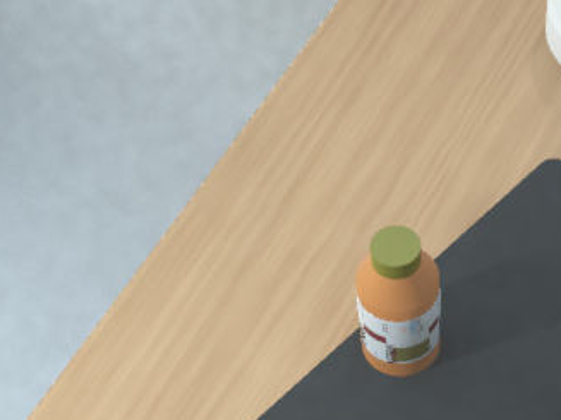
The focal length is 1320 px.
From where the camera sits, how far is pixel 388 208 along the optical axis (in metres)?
0.919

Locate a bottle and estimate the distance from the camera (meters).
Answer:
(398, 302), 0.776 meters

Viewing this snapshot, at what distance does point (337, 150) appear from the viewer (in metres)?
0.957

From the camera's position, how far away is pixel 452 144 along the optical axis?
37.36 inches

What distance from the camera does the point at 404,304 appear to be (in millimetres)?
776
